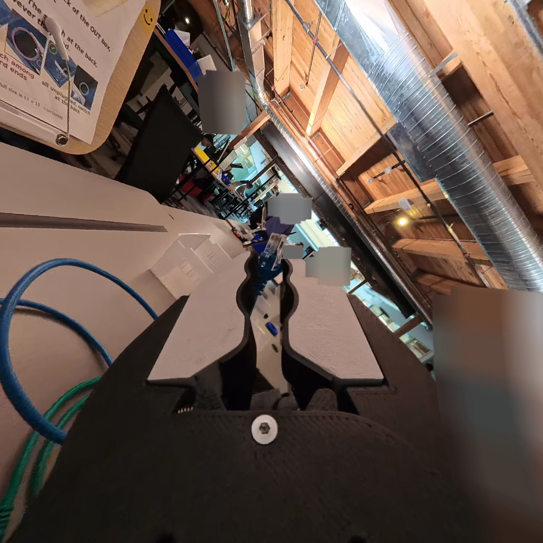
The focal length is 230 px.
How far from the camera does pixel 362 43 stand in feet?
6.702

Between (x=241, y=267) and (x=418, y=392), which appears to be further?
(x=241, y=267)

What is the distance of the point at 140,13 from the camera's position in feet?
0.851

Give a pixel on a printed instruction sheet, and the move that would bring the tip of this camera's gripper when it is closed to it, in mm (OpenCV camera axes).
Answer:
[44,73], offset (-205, -170, 62)

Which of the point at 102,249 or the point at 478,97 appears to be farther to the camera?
the point at 478,97

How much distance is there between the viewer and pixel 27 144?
1448 mm

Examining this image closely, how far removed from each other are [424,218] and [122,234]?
5.551 meters

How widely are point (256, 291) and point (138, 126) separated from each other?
3300mm

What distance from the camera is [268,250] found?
5.23 inches

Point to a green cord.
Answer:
(33, 439)

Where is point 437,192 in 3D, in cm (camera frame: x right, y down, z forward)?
(238.1, -113.1, 325.9)

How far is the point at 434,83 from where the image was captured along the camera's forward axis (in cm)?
194.8

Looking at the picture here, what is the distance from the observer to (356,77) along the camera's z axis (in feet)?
12.029

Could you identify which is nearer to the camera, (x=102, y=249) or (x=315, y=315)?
(x=315, y=315)

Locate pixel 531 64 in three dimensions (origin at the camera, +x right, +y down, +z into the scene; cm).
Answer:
(180.8, -144.4, 158.5)

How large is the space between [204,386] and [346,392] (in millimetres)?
39

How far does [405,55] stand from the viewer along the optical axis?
6.262ft

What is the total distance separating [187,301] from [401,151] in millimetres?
3136

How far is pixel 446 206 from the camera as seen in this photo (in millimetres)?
3843
